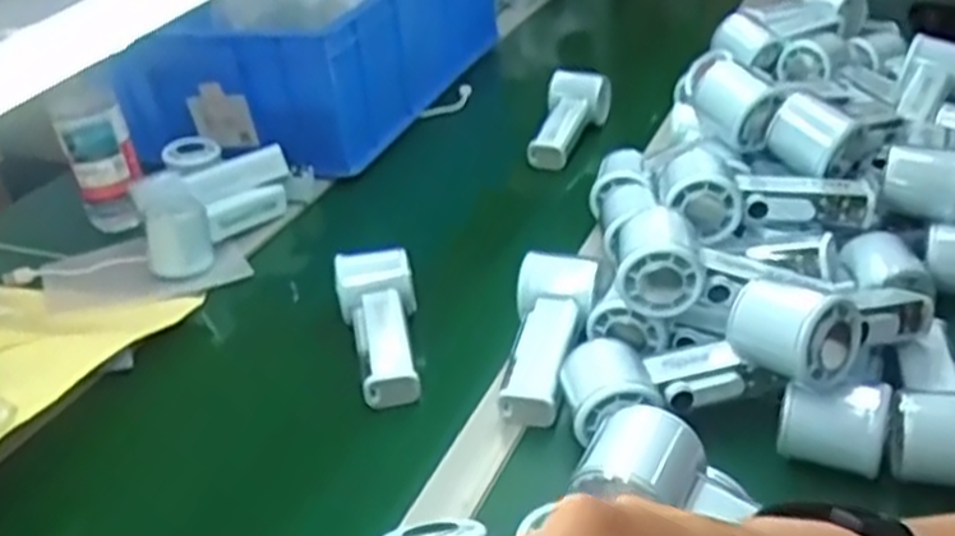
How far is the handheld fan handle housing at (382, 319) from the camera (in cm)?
71.7
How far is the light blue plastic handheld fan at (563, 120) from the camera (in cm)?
102.8
